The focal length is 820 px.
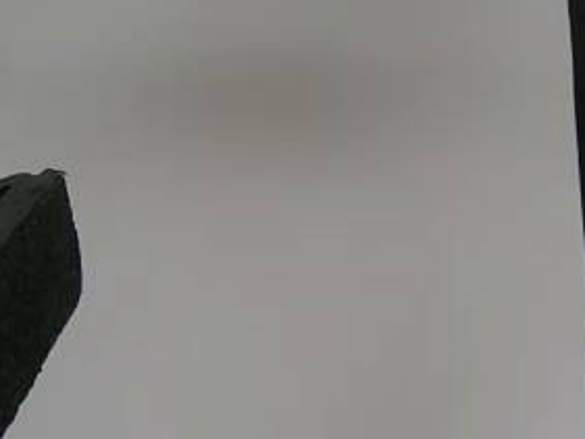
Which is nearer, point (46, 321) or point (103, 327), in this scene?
point (46, 321)

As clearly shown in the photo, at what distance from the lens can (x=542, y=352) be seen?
1.392 ft

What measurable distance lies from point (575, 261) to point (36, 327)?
380mm

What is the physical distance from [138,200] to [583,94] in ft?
0.88

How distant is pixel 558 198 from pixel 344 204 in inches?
4.81

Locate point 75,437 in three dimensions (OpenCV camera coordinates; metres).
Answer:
(-0.106, 0.108, 0.442)

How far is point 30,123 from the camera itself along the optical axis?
0.51 metres

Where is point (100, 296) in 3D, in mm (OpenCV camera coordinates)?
(-101, 40, 466)

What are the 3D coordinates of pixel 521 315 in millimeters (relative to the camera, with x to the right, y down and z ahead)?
(123, 51, 432)

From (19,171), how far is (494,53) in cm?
29.0

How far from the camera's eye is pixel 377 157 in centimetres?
47.3

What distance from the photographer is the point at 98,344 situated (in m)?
0.46

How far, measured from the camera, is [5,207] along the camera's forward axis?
106mm

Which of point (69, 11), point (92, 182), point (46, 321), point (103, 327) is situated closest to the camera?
point (46, 321)

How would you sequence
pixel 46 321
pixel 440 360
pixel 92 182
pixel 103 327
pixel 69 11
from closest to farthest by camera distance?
1. pixel 46 321
2. pixel 440 360
3. pixel 103 327
4. pixel 92 182
5. pixel 69 11

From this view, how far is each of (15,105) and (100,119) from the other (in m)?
0.05

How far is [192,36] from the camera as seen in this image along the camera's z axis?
20.33 inches

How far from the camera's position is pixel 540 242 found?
44.4cm

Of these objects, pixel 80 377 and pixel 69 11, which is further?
pixel 69 11

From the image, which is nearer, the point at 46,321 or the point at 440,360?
the point at 46,321

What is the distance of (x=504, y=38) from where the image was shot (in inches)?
19.28

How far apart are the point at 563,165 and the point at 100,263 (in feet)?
0.87

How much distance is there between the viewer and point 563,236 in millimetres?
443
